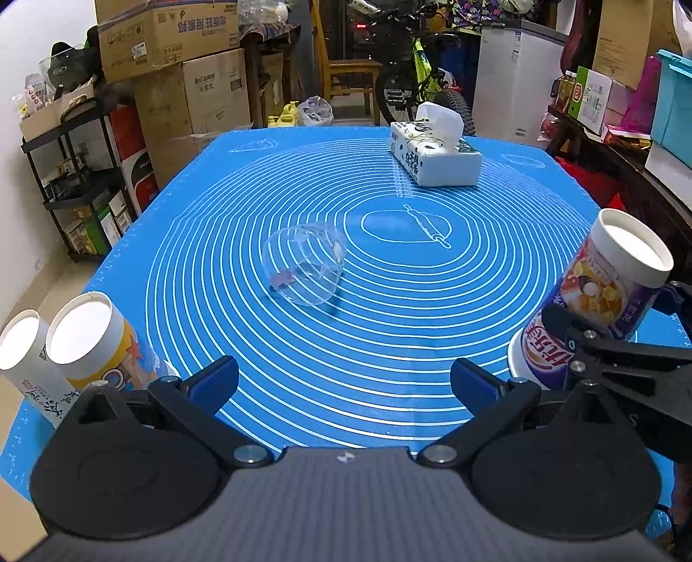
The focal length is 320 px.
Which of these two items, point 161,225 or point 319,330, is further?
point 161,225

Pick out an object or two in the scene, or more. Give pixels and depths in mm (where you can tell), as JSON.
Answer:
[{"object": "tissue box", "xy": [435, 158], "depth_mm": 364}, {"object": "clear plastic cup", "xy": [305, 270]}, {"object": "blue mat", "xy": [389, 346], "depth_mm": 224}]

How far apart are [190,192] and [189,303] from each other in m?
0.22

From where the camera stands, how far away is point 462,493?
0.05 m

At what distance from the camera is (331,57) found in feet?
7.82

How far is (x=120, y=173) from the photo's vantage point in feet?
2.87

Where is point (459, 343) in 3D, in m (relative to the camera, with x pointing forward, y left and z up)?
(0.225, -0.082, -0.044)

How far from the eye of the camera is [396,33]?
117.8cm

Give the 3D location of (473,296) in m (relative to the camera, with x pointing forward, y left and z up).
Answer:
(0.258, -0.107, -0.011)

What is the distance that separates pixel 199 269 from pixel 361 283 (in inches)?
6.00

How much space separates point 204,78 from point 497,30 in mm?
1436

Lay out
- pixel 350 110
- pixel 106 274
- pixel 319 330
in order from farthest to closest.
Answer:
pixel 350 110 → pixel 106 274 → pixel 319 330

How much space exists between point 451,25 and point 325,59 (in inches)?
32.51

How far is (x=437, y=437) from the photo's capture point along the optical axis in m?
0.17

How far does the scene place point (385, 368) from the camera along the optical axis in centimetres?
21.1

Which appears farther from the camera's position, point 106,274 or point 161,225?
point 161,225

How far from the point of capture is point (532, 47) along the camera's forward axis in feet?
3.09

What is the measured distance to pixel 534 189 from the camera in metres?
0.41
